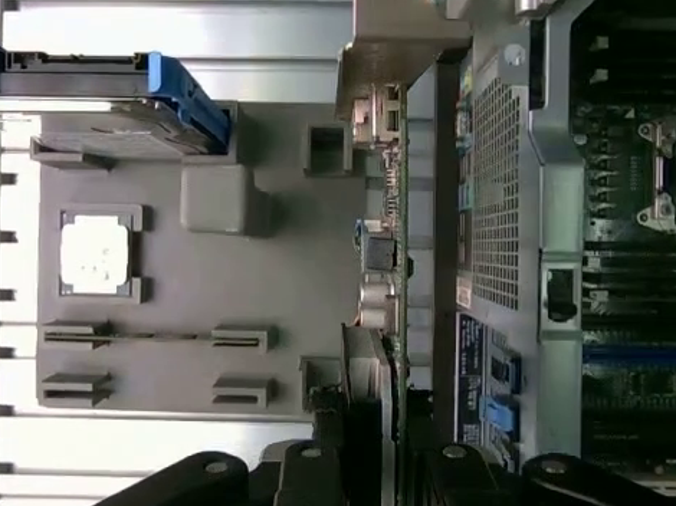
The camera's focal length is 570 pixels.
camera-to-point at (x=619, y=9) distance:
333mm.
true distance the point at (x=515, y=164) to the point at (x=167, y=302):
243mm.
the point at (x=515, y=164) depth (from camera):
243mm.
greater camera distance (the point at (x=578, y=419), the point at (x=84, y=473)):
The point at (x=84, y=473).
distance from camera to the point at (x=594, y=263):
352mm.
